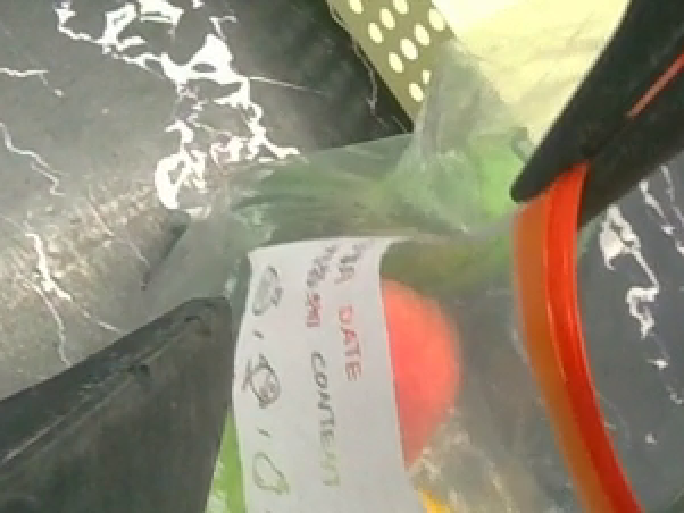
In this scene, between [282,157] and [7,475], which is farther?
[282,157]

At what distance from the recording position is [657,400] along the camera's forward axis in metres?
0.44

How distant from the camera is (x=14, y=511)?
0.286 ft

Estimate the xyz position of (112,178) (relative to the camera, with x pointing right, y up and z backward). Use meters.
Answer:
(-0.085, 0.030, -0.386)

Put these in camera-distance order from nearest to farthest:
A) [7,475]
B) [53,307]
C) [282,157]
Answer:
[7,475] → [53,307] → [282,157]

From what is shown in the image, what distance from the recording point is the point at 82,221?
0.38 meters

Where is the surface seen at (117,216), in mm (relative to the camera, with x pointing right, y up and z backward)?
(-83, 15, -383)

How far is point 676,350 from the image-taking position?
1.470 ft

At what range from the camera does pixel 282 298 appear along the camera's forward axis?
0.618 feet

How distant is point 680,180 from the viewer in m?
0.47

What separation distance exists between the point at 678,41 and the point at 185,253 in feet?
0.91

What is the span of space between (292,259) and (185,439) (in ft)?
0.22

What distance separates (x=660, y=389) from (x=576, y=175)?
32.7 centimetres

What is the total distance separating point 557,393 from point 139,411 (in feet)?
0.18

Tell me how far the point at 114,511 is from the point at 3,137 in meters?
0.29

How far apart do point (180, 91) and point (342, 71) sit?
0.226 ft

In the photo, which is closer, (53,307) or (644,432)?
(53,307)

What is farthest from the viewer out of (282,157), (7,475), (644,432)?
(644,432)

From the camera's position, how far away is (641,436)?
1.425 feet

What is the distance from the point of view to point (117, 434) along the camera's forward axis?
109 millimetres

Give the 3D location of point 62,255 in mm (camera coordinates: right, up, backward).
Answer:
(-100, 1, -375)

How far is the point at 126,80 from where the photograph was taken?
395 millimetres
